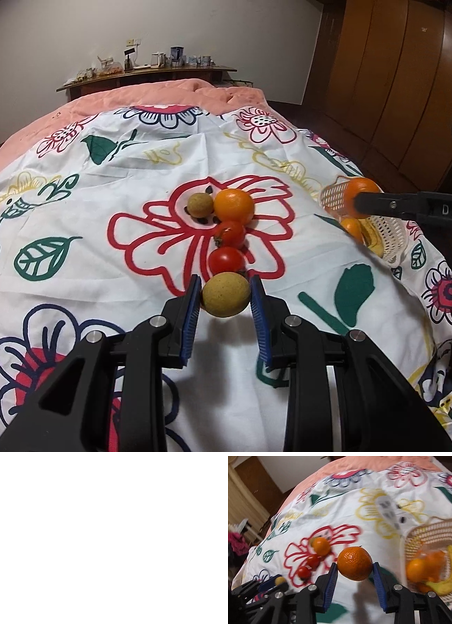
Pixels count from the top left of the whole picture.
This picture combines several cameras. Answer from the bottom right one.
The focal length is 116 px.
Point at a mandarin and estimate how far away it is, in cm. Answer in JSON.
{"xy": [354, 563], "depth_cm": 11.4}
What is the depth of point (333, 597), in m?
0.14
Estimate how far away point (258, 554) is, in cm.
27.7
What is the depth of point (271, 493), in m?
2.91
